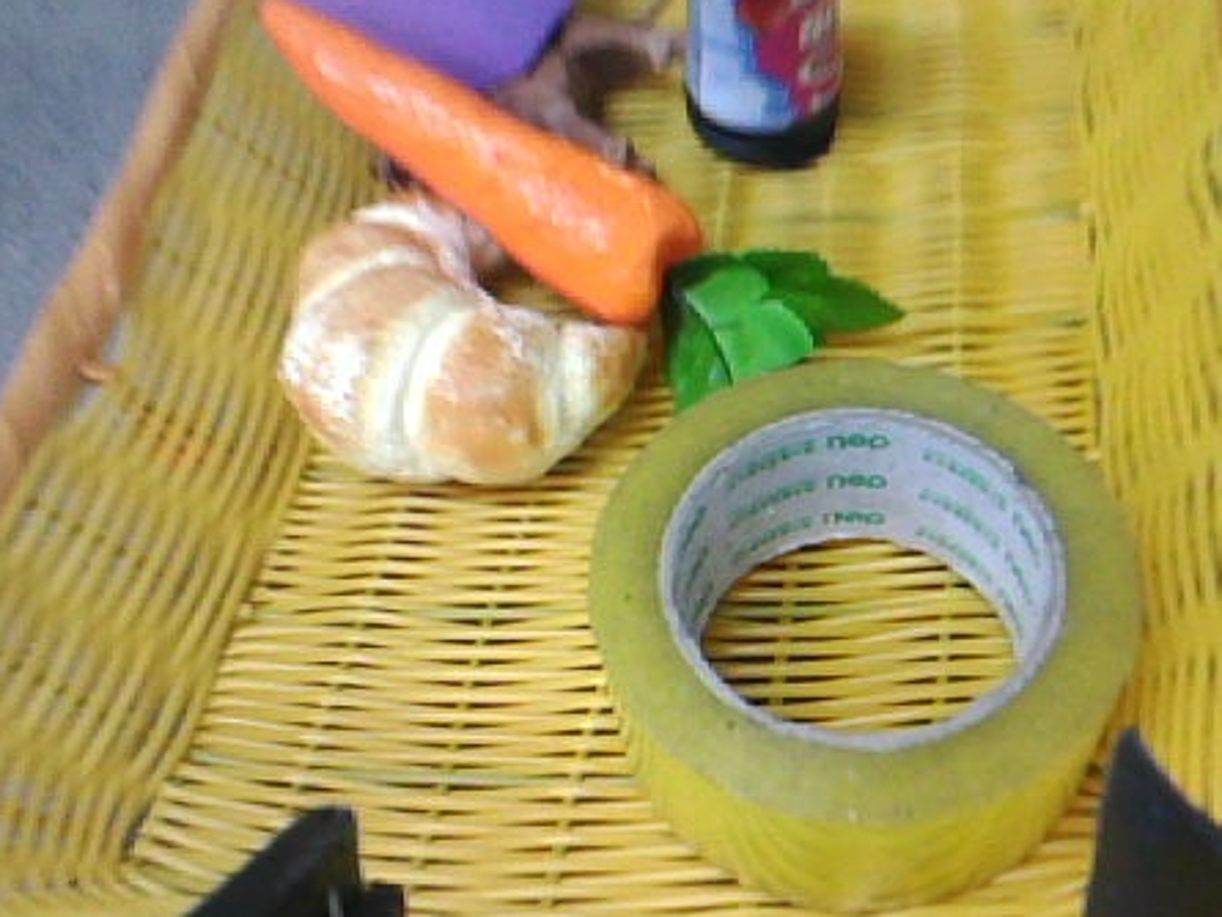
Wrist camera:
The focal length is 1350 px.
Query: Determine whether the yellow basket at pixel (163, 635) or the tape at pixel (830, 816) is closer to the camera.
A. the yellow basket B. the tape
Result: B
